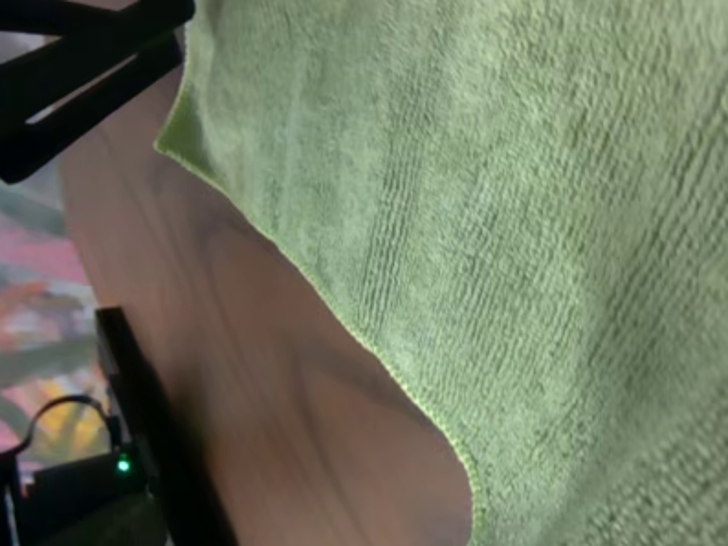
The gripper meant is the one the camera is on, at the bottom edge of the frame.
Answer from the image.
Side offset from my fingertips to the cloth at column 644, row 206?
Close to 3.6 cm to the right.
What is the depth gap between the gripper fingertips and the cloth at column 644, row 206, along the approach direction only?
2.6 cm forward.
